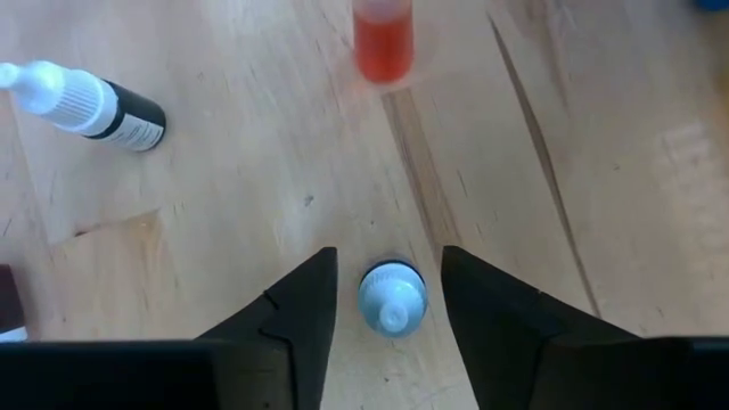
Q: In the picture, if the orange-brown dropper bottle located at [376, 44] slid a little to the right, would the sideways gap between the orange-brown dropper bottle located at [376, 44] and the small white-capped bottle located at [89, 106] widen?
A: yes
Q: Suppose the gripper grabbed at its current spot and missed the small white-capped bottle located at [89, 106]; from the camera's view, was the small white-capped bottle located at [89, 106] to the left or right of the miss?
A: left
